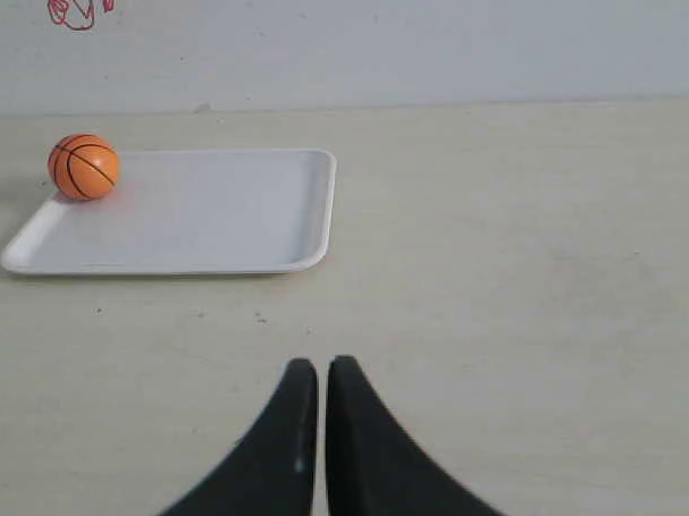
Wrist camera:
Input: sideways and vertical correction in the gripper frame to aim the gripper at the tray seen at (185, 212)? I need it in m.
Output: Left: 0.117 metres; down: 0.070 metres
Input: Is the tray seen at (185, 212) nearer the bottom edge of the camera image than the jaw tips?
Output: No
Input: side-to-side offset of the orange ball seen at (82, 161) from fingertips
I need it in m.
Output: Left: 0.203 metres
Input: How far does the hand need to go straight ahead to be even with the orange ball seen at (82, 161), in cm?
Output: Around 38.0 centimetres
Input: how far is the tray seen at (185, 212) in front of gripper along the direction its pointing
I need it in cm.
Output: Around 37.4 centimetres
